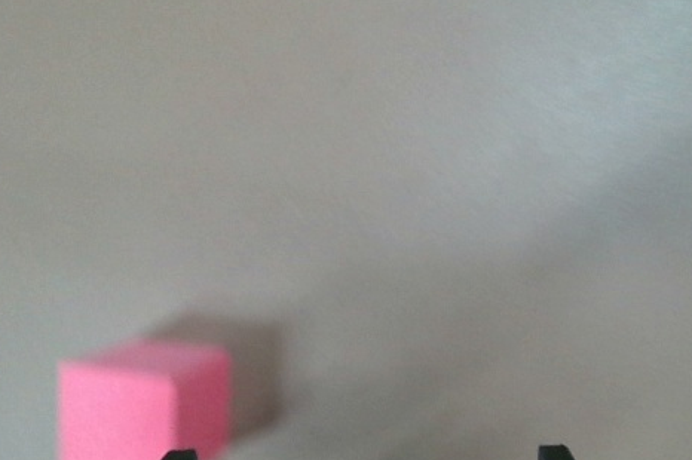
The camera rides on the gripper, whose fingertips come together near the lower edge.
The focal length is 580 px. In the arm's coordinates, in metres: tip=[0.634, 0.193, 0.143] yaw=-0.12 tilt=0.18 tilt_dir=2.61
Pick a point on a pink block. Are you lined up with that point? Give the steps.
Pink block: pixel (140, 399)
Where the gripper would land: (430, 343)
Error right in the image ≈ -0.131 m
Error up in the image ≈ -0.016 m
Image right, in the arm's axes = (cos(yaw), sin(yaw)) = (cos(-0.12), sin(-0.12)) = (0.993, -0.120)
Image up, in the arm's axes = (-sin(yaw), cos(yaw)) = (0.120, 0.993)
Move = error right × image right + error up × image up = -0.131 × (0.993, -0.120) + (-0.016) × (0.120, 0.993) = (-0.132, 0.000) m
Goal = tip + move = (0.634, 0.193) + (-0.132, 0.000) = (0.502, 0.193) m
Distance to move = √((-0.132)² + 0.000²) = 0.132 m
Lined up (within 0.02 m)? 0.132 ≥ 0.02, so no
